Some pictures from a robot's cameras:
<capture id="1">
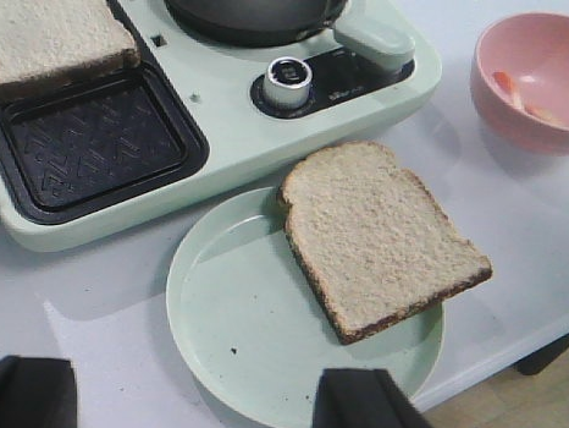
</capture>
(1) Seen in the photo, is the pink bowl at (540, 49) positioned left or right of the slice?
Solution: right
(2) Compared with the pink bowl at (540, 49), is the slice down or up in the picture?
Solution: down
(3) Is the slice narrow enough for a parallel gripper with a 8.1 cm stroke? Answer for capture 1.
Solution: nope
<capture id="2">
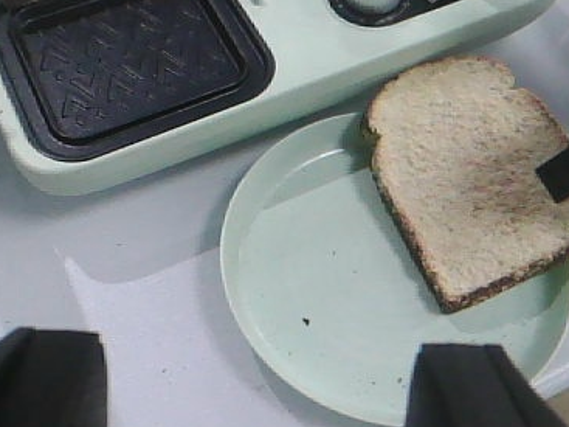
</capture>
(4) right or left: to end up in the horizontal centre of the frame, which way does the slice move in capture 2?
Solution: left
